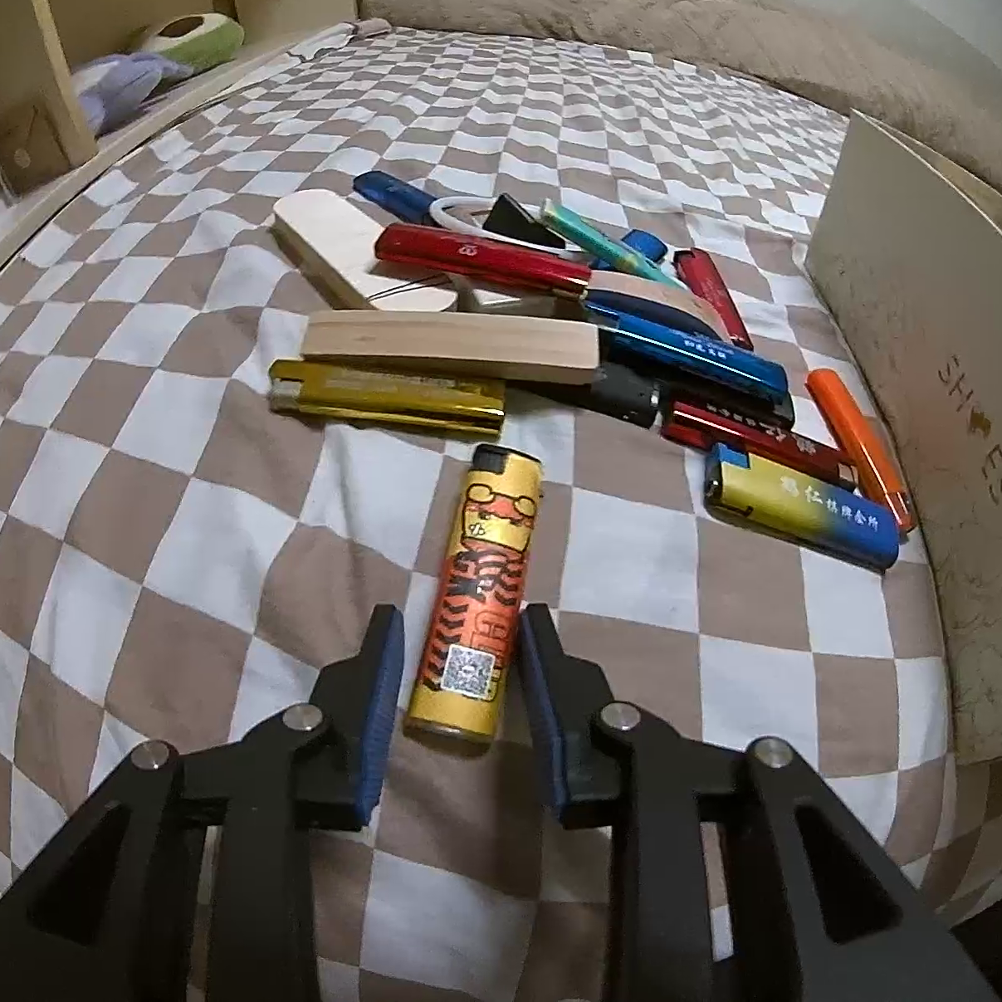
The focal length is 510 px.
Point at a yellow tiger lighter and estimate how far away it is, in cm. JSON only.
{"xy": [472, 628], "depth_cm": 11.3}
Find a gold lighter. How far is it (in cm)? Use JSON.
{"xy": [441, 404], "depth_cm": 15.5}
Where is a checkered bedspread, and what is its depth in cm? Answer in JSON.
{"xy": [90, 550], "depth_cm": 12.9}
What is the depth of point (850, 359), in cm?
20.0
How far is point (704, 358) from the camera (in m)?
0.158
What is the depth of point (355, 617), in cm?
12.5
